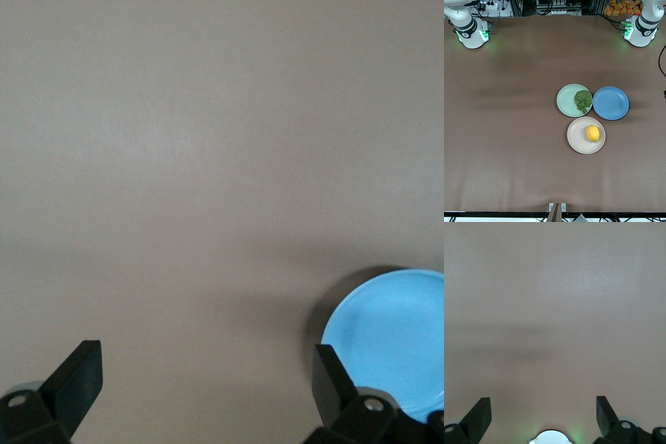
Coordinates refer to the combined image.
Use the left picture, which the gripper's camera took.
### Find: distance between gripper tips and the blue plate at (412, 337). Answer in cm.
around 34.4 centimetres

